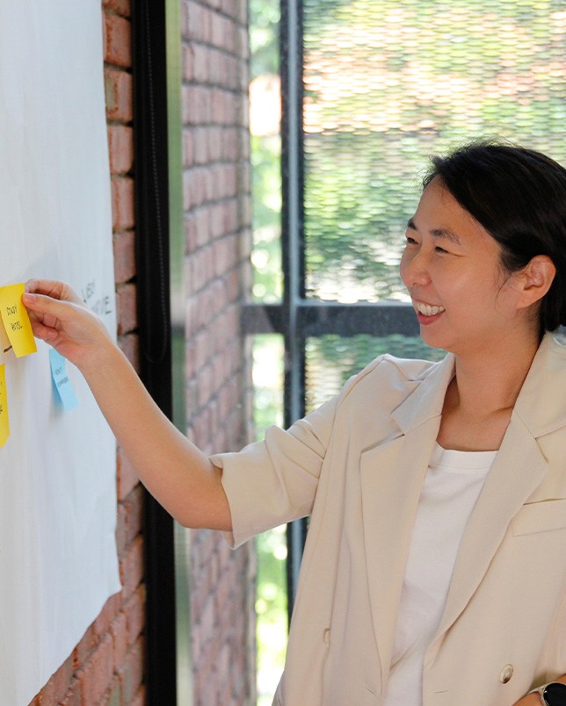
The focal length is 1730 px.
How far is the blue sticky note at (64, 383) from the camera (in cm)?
189.7
